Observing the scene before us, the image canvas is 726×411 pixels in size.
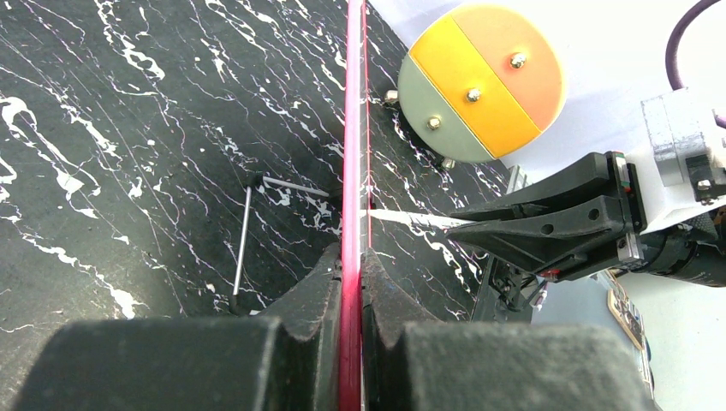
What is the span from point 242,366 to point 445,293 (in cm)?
53.6

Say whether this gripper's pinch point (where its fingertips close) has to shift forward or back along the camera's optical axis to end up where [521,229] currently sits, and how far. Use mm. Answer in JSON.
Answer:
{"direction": "forward", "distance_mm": 125}

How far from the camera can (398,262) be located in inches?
19.72

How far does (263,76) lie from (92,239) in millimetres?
292

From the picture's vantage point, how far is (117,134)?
34.1 centimetres

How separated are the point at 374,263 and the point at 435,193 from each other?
0.526m

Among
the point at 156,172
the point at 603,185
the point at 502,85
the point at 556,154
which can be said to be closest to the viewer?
the point at 603,185

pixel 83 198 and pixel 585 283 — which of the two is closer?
pixel 83 198

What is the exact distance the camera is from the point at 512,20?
0.483 meters

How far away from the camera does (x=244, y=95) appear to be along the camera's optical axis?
45.5cm

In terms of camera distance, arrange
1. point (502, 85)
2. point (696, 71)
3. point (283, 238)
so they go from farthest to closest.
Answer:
point (696, 71) > point (502, 85) > point (283, 238)

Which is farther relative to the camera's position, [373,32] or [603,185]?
[373,32]

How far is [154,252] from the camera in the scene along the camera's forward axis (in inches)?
12.56

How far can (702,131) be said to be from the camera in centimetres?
18.6

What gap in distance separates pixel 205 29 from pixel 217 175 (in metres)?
0.208

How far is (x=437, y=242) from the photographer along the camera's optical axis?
57.2cm

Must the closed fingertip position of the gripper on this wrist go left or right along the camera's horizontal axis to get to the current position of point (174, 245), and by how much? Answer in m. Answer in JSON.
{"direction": "left", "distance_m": 0.162}

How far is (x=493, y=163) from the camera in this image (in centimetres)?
81.8

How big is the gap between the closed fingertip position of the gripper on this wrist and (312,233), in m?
0.288

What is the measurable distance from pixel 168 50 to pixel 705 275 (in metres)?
0.536

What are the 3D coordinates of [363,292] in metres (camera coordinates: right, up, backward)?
(0.002, -0.021, -0.095)

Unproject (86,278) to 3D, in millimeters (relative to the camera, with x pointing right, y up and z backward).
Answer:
(-208, -53, -282)

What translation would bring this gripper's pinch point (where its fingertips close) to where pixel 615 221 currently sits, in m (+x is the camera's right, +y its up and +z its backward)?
(0.164, 0.010, -0.078)

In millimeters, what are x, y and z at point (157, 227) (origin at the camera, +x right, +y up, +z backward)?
(-178, -16, -329)

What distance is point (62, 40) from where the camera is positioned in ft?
1.129

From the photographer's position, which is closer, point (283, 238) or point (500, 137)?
point (283, 238)

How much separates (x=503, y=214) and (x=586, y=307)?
1.893 ft
